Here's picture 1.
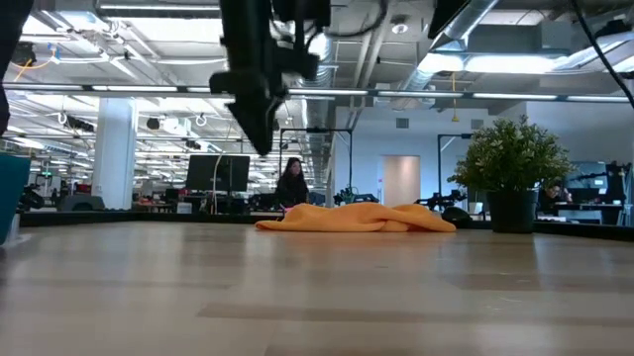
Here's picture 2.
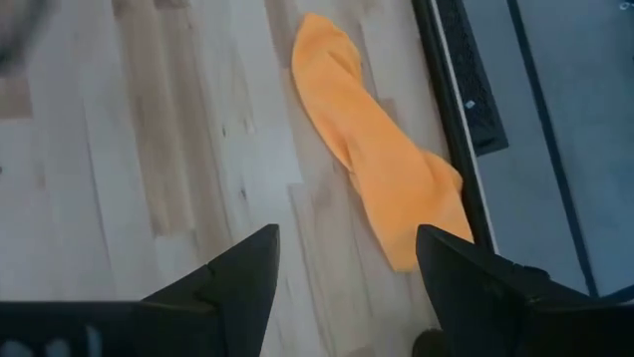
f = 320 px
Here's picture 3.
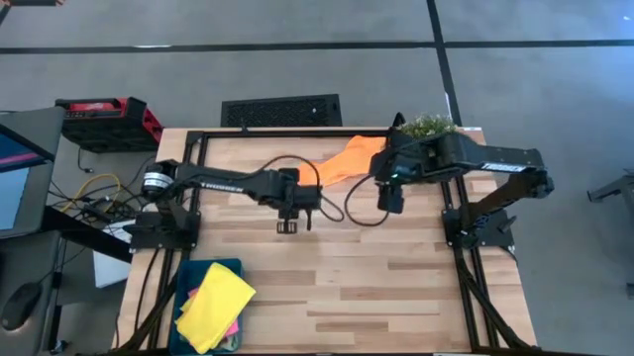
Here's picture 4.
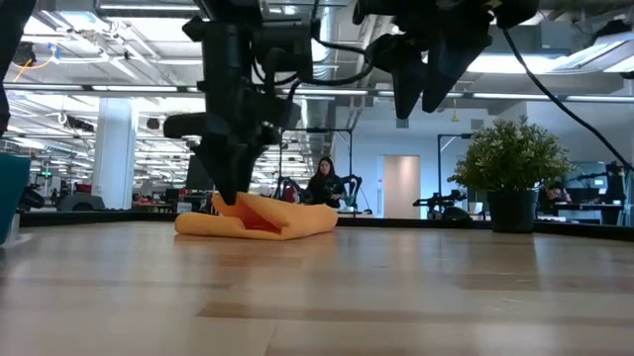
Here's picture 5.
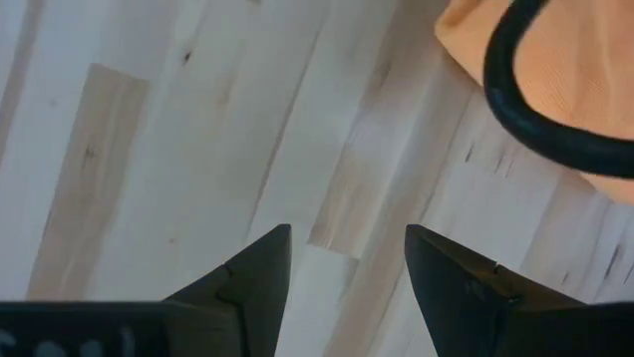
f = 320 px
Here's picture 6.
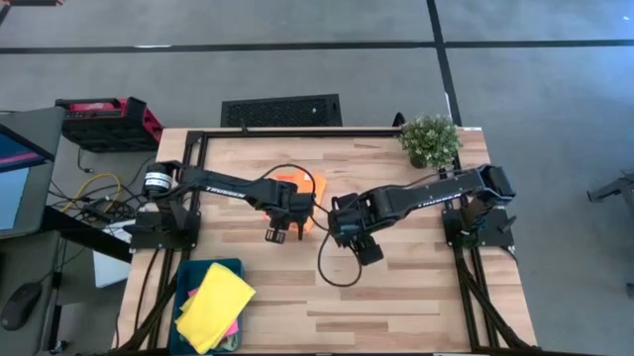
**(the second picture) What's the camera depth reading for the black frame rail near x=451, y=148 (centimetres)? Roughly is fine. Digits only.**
47

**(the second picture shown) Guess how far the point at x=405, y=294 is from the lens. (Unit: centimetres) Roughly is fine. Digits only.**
42

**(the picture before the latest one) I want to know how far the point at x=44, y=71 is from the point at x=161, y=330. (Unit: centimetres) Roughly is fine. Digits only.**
25

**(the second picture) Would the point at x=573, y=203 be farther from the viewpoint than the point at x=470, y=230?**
Yes

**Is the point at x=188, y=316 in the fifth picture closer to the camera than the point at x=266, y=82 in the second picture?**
Yes

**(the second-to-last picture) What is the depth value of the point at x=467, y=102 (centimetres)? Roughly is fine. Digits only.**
24

